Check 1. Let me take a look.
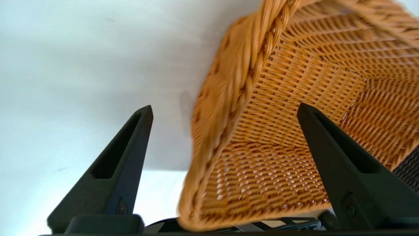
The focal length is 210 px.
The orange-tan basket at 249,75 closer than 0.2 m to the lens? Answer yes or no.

Yes.

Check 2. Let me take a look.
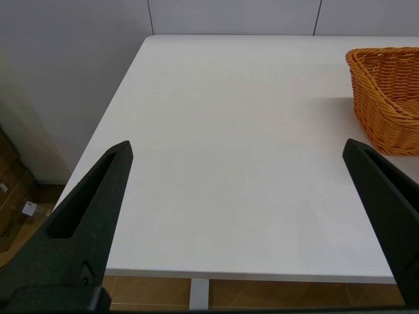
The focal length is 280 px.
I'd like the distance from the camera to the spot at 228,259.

0.288 m.

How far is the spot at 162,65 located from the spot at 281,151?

0.328 m.

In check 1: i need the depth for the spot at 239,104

0.113 m.

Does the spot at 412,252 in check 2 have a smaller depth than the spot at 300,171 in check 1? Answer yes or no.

Yes.

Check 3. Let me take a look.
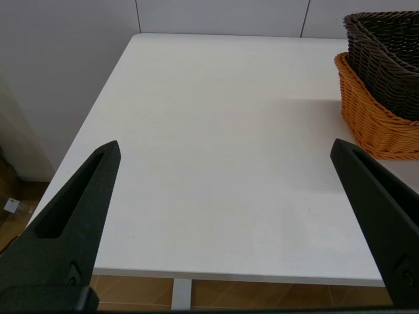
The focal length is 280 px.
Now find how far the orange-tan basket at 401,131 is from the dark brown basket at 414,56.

0.207 m.

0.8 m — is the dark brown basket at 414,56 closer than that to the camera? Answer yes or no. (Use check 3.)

Yes.

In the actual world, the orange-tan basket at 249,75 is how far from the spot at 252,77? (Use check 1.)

0.002 m.

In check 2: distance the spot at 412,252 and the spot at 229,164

0.311 m.

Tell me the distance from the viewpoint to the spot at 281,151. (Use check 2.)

0.399 m.

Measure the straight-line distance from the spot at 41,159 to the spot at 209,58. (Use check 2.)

0.837 m.

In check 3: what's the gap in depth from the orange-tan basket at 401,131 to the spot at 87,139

0.090 m.

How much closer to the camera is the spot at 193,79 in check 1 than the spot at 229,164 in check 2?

0.190 m.

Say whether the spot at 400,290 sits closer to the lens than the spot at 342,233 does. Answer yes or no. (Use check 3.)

Yes.

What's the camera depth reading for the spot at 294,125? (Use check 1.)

0.262 m.

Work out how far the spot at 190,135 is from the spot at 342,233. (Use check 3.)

0.243 m.

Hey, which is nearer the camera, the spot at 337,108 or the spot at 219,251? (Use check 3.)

The spot at 219,251.

